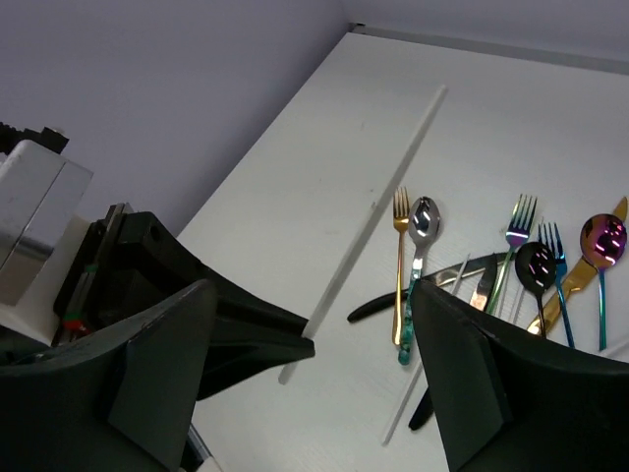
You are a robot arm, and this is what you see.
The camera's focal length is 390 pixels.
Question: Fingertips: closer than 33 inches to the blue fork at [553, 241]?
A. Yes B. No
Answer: A

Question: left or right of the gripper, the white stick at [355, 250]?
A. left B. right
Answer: B

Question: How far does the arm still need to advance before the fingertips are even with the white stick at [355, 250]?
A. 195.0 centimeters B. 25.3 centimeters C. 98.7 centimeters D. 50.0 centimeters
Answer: B

